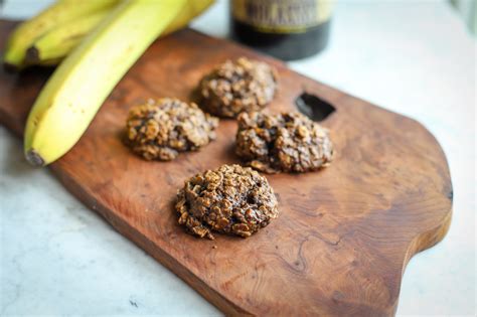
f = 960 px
depth order the oatmeal cookie near column 226, row 202 vs the banana near column 62, row 38 - farther: The banana.
the spot at column 298, row 131 distance from viewpoint: 0.692 m.
depth of the spot at column 63, row 157: 0.715 m.
the spot at column 83, row 263 depth from viewpoint: 0.656 m.
distance from camera to the spot at column 330, row 95: 0.767 m.
